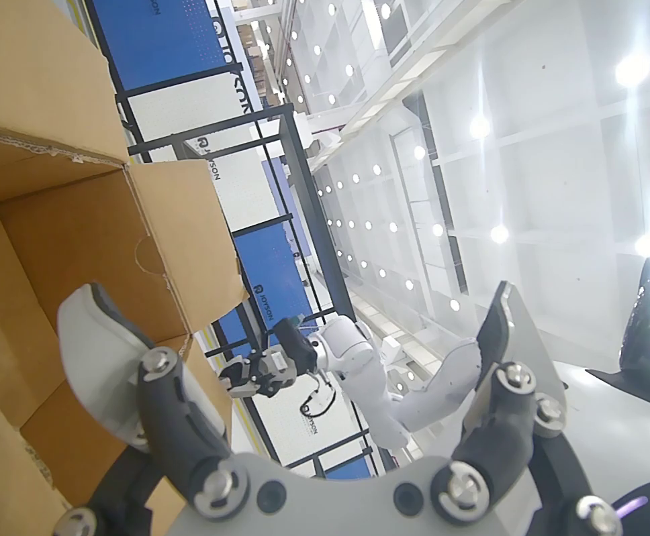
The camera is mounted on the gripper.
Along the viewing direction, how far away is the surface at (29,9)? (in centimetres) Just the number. 20
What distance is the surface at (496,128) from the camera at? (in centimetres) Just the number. 454
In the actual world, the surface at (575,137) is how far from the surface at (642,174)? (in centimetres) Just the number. 85
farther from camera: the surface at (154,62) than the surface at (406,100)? No.
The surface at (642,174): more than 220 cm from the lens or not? Yes.
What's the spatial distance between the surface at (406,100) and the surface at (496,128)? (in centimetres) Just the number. 219
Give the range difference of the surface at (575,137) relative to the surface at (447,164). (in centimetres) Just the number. -194
